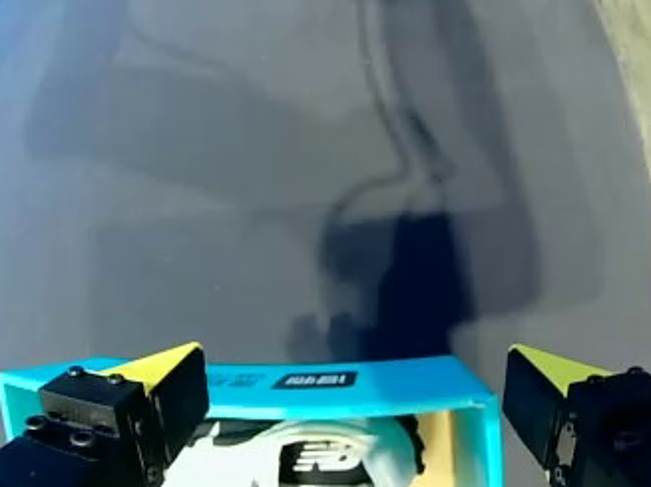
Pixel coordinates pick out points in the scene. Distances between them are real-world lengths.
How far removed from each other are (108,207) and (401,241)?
309 millimetres

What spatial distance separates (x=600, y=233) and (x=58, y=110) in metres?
0.639

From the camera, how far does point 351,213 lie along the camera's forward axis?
1.235 feet

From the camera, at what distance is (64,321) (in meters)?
0.410

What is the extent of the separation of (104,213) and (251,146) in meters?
0.183

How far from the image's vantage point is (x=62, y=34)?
0.468 metres

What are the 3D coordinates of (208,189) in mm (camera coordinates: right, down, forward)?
(-115, -51, 399)

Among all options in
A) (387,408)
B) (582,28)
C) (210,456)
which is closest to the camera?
(387,408)

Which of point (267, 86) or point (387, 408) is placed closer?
point (387, 408)

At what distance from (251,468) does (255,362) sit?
0.409 feet

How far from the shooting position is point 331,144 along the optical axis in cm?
38.7

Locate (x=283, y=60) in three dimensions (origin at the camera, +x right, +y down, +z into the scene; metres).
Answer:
(-0.046, -0.188, 0.405)

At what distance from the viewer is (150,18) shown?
0.442m

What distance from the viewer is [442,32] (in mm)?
384

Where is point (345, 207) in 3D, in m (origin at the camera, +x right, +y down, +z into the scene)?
(0.018, -0.032, 0.378)

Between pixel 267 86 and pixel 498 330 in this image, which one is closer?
pixel 498 330

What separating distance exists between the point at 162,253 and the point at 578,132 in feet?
1.419

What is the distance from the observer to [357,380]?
28.6 cm

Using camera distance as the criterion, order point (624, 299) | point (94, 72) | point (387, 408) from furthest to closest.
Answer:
point (94, 72), point (624, 299), point (387, 408)

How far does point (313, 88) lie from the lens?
0.396 metres

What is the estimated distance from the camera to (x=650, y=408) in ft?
0.210

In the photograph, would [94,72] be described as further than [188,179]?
Yes

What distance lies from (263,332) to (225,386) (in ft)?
0.309
